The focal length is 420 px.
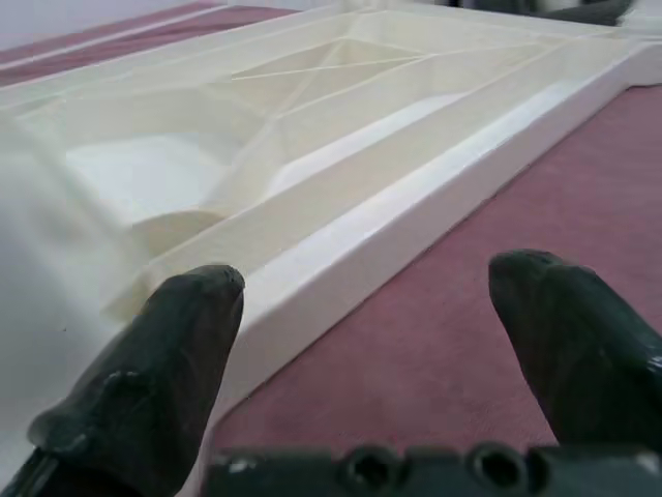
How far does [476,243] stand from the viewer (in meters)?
0.18

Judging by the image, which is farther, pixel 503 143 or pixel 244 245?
pixel 503 143

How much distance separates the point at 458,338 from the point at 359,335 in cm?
3.4

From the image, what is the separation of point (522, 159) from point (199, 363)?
20.1 cm

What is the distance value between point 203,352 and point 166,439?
1.5cm

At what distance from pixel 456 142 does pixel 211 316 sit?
164 mm

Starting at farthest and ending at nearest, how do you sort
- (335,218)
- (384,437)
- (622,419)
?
1. (335,218)
2. (384,437)
3. (622,419)

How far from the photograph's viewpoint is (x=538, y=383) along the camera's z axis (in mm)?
82

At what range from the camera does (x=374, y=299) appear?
0.16 m

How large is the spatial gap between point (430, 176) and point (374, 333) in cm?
7.5

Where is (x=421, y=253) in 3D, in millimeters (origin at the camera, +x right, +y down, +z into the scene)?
(38, 4, 178)

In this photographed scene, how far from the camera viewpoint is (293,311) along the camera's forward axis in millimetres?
135

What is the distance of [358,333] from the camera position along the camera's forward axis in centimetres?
14.8

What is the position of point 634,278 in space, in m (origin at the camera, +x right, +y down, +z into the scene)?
(0.114, 0.013, 0.157)

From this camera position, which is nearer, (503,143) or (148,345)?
(148,345)

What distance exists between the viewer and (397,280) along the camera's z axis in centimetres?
16.8

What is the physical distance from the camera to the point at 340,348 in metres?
0.14

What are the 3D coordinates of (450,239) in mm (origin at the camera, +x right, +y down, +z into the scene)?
(52, -2, 186)

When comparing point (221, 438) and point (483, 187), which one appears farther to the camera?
point (483, 187)

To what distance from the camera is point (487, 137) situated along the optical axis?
20.7cm

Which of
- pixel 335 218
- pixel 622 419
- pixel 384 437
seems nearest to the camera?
pixel 622 419

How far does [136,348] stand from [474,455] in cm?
5.0

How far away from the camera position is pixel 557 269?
0.08m
